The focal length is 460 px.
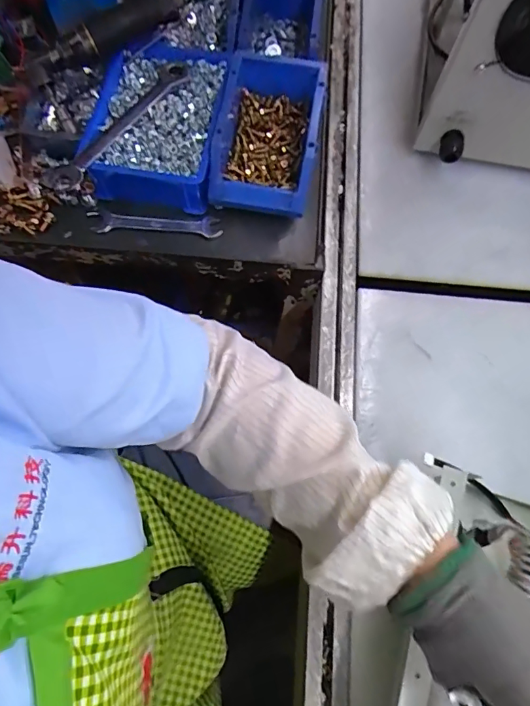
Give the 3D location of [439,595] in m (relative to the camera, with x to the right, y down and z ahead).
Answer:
(0.093, 0.129, 0.245)

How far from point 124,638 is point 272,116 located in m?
0.556

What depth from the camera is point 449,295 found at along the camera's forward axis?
1.786ft

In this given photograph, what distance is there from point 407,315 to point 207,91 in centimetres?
35.2

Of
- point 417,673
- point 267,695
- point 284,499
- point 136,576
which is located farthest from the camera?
point 267,695

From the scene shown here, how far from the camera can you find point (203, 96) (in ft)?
1.761

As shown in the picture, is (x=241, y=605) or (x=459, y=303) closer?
(x=459, y=303)

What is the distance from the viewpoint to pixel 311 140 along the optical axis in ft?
1.635

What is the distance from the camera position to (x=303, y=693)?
0.415m

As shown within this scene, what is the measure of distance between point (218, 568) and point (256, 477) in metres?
0.311

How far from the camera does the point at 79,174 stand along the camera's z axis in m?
0.473

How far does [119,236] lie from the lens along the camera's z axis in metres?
0.534

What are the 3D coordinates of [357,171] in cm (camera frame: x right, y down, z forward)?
(11.8, -23.2, 58.8)

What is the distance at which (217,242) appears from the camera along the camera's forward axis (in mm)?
540

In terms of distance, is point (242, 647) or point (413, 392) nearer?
point (413, 392)

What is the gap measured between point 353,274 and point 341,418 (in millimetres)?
273

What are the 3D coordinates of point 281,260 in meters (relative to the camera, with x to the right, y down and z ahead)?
(0.019, -0.106, 0.526)

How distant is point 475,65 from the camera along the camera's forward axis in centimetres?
46.8

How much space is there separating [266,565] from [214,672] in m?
0.126

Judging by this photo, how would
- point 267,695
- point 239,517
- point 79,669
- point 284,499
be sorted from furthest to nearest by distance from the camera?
point 267,695 → point 239,517 → point 284,499 → point 79,669

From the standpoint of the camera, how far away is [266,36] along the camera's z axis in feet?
1.985

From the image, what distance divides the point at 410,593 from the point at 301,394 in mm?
132

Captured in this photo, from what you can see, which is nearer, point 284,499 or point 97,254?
point 284,499
